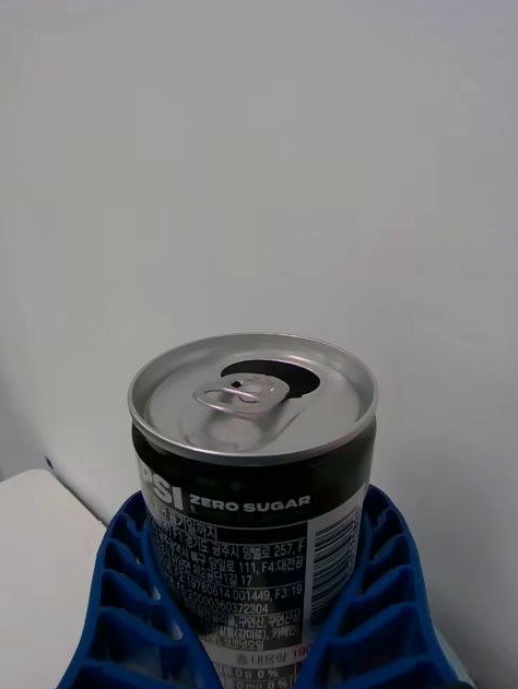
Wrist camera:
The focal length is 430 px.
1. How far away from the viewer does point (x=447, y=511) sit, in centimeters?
around 19.6 centimeters
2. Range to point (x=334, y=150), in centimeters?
around 17.8 centimeters
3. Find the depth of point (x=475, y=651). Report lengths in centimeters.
around 21.2 centimeters
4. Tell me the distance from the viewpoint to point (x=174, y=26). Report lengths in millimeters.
around 216 millimeters
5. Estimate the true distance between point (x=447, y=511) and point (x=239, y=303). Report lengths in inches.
around 5.9 inches
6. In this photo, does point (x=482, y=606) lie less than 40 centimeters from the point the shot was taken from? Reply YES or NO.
YES
